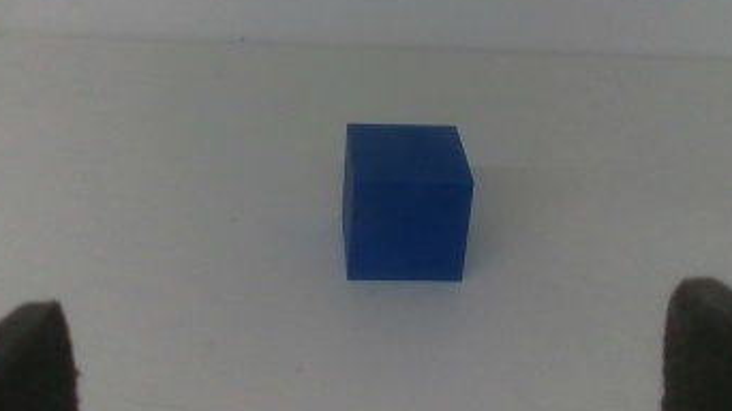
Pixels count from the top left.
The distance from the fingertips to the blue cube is 27.1 cm.
